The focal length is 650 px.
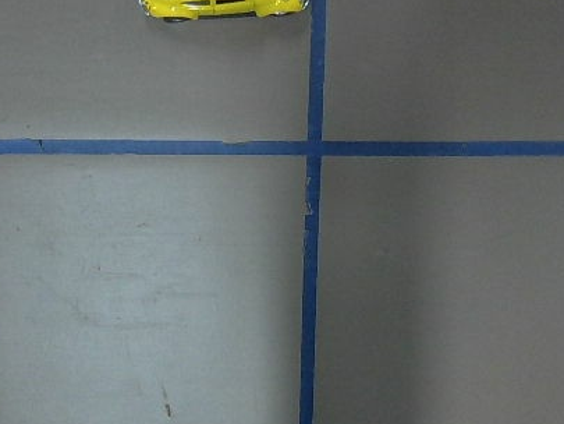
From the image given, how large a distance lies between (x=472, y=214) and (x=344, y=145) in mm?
98

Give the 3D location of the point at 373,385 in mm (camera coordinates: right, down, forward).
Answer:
(63, 119, 447)

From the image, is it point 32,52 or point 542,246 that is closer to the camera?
point 32,52

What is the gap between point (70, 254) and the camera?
430 mm

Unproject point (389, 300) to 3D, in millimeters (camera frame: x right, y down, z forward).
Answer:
(73, 60, 446)

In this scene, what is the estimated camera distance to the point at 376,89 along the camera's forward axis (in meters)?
0.441

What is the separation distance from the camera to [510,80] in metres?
0.446

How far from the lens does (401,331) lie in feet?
1.468

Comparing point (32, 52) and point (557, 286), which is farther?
point (557, 286)

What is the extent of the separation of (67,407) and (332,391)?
18.4 cm

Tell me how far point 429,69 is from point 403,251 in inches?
4.83

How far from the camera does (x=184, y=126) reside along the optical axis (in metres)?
0.433

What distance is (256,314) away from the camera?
44.0cm

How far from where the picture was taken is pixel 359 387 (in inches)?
17.59

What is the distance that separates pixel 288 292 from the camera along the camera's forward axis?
0.441 meters

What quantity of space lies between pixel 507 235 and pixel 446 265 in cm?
4.6

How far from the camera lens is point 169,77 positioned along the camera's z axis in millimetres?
432

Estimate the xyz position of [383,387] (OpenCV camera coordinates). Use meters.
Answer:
(0.070, 0.120, 0.448)

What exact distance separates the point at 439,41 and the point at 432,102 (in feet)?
0.132

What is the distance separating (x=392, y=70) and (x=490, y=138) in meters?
0.080
